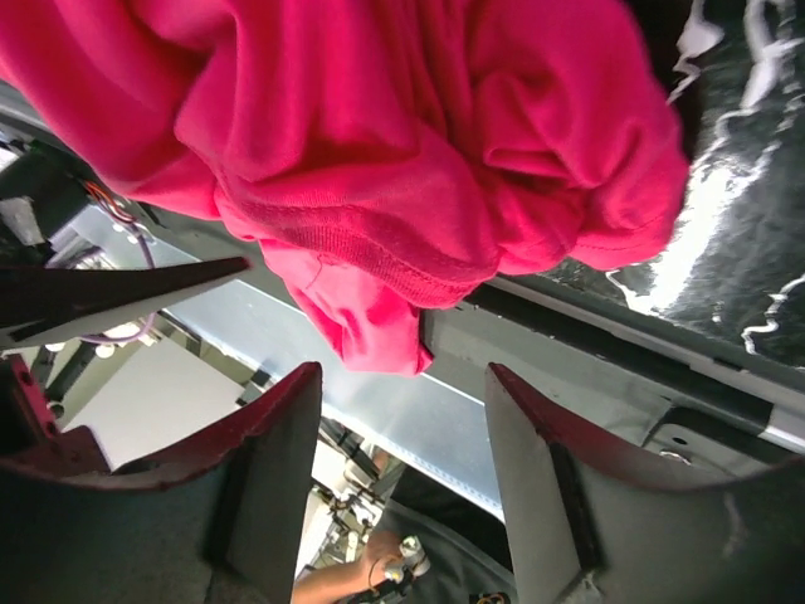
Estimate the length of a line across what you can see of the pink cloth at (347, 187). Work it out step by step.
Physical span ≈ 17.6 cm
Endpoints: (111, 187), (683, 187)
Span in pixels = 683 − 111 = 572 px
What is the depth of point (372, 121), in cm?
10.6
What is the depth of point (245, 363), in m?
0.89
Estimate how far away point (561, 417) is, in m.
0.10
